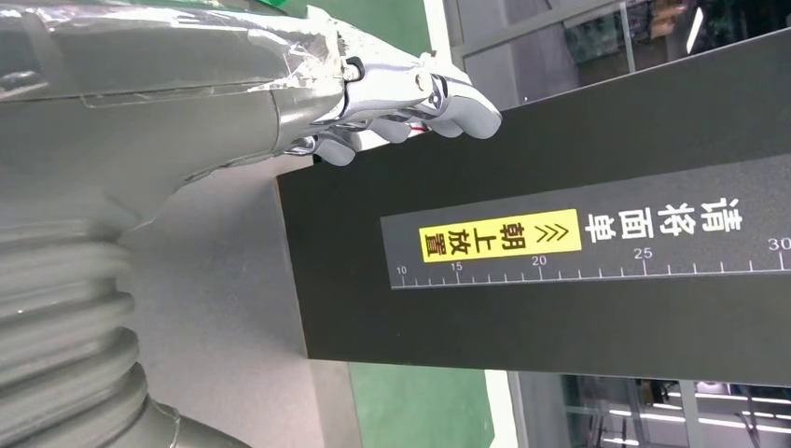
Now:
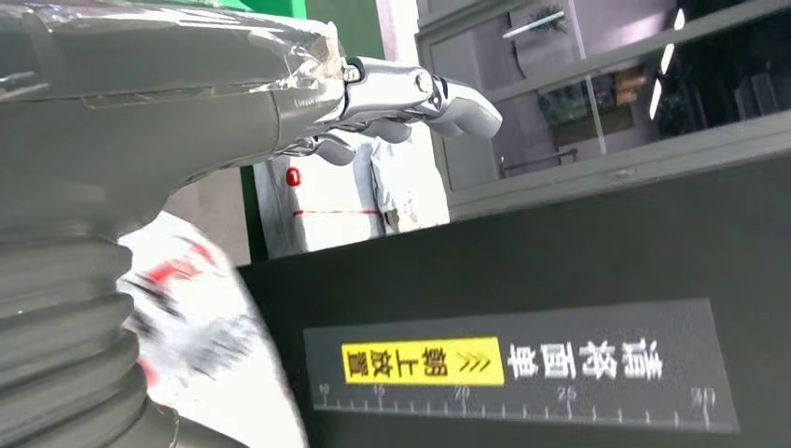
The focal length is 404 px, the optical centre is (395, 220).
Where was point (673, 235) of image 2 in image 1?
[764, 96]
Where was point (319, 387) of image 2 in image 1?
[397, 270]
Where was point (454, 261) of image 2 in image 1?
[535, 141]
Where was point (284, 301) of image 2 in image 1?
[360, 194]
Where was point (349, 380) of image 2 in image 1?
[427, 260]
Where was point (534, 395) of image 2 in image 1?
[611, 257]
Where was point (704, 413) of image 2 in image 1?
[780, 261]
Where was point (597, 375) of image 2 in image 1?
[675, 234]
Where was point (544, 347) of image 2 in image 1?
[622, 214]
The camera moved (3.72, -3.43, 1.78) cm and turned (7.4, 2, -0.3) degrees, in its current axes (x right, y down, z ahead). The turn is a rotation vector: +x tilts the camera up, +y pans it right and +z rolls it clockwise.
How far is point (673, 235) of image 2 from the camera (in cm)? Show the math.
In image 1: (764, 96)
Lens distortion: small
With the camera's turn undone = (764, 96) rotated by (-7.4, -2, 0.3) degrees = (729, 156)
Parallax in y = 156 - 235 = -79 px
Pixels from centre = 156 - 220 = -64 px
Depth = (focal length · move down - pixels from centre · move ahead) / parallax = (404 · (-3.43) - (-64) · 1.78) / (-79) = (-1385.72 - (-113.92)) / (-79) = -1271.8 / (-79) = 16.1 cm
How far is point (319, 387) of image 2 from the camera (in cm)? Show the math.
In image 1: (397, 270)
Lens distortion: small
With the camera's turn undone = (397, 270) rotated by (-7.4, -2, 0.3) degrees = (382, 324)
Parallax in x = 382 - 319 = 63 px
Pixels from centre = 382 - 395 = -13 px
Depth = (focal length · move right - pixels from centre · move ahead) / parallax = (404 · 3.72 - (-13) · 1.78) / 63 = (1502.88 - (-23.14)) / 63 = 1526.02 / 63 = 24.2 cm
